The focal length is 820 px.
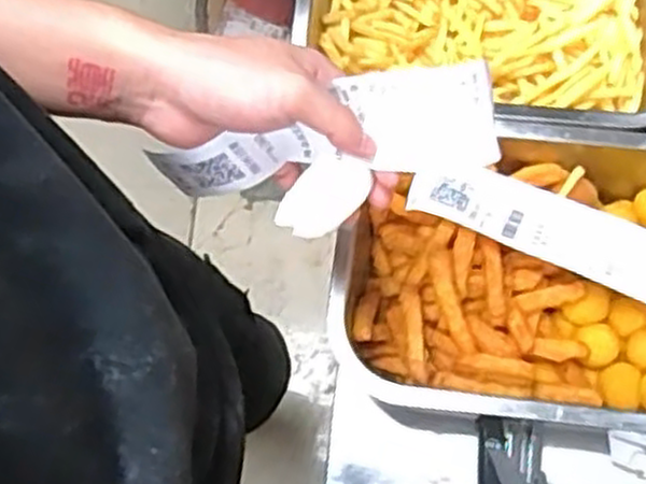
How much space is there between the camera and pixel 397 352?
0.615 meters

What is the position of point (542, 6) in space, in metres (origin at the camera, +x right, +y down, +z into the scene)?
(0.199, -0.213, 0.728)

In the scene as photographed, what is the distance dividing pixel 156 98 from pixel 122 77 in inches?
0.77

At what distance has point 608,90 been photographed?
69.9cm

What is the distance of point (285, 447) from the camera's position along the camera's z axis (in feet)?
4.804

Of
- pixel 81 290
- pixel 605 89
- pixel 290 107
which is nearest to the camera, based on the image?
pixel 81 290

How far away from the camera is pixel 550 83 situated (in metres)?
0.717

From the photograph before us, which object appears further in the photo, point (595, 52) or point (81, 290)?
point (595, 52)

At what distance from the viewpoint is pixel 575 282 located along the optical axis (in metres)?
0.612

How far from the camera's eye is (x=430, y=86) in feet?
1.387

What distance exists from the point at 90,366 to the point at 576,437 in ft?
1.555

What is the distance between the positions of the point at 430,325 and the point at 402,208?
9.1cm

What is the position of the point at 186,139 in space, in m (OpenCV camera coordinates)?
(-0.073, -0.055, 0.440)

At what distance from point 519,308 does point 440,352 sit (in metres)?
0.069

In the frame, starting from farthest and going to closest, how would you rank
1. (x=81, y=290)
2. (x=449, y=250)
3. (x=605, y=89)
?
(x=605, y=89)
(x=449, y=250)
(x=81, y=290)

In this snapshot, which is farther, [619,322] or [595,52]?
[595,52]

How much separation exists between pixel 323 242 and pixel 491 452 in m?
0.888

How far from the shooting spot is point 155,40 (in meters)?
0.411

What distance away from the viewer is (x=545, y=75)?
71.5 centimetres

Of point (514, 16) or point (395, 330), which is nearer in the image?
point (395, 330)

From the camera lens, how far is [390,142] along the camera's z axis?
0.445 m

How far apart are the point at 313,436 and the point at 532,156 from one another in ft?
3.100

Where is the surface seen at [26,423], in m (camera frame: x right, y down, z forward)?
(-0.115, 0.070, 0.330)
